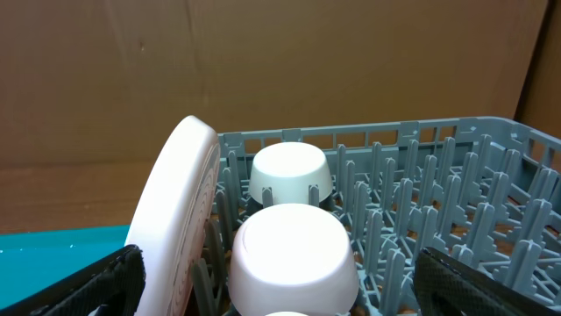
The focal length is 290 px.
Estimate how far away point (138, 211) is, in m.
0.135
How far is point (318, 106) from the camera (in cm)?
58.2
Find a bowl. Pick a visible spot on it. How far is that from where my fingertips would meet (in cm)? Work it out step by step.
Where the fingertips would meet: pixel (277, 261), depth: about 9.5 cm
Bowl: pixel (293, 269), depth: about 21.0 cm
Ahead = object depth - fingertip depth = 21.0 - 9.5 = 11.5 cm
Right of the fingertips: about 1.1 cm
Down from the fingertips: about 4.8 cm
Total distance = sqrt(ahead^2 + right^2 + down^2) = sqrt(11.5^2 + 1.1^2 + 4.8^2) = 12.5 cm
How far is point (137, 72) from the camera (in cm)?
55.6
